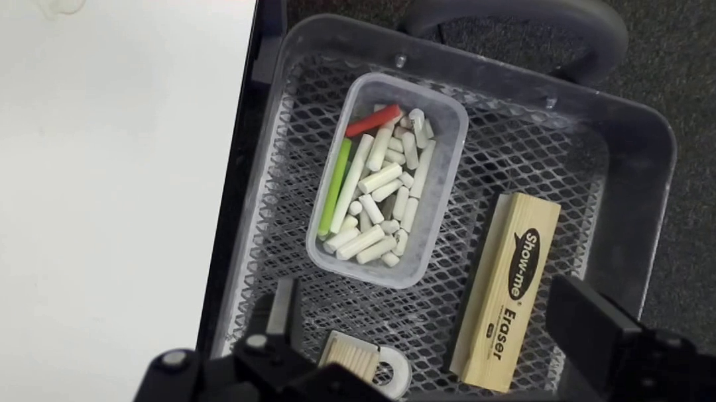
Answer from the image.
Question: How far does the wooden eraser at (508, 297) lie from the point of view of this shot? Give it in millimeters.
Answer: 344 millimeters

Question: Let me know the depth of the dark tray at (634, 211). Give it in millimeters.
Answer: 350 millimeters

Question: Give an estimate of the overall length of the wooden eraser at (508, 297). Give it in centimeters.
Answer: 15.1 centimeters

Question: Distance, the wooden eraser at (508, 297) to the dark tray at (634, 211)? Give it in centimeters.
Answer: 11.9 centimeters

